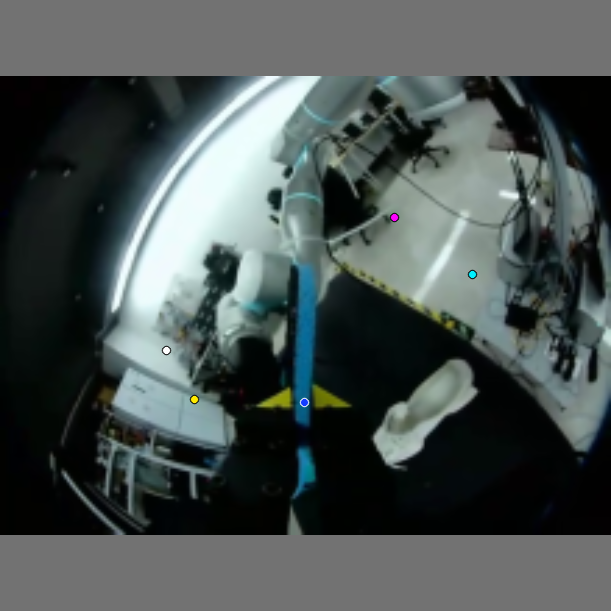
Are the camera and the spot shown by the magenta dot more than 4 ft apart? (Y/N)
Y
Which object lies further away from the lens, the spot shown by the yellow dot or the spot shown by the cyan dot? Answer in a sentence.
As for the spot shown by the yellow dot and the spot shown by the cyan dot, the farther away is the spot shown by the yellow dot.
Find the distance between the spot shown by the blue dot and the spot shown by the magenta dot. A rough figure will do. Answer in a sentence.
The Euclidean distance from the spot shown by the blue dot to the spot shown by the magenta dot measures 8 ft.
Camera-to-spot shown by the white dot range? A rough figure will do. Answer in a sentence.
The picture puts the spot shown by the white dot at a depth of 10 ft.
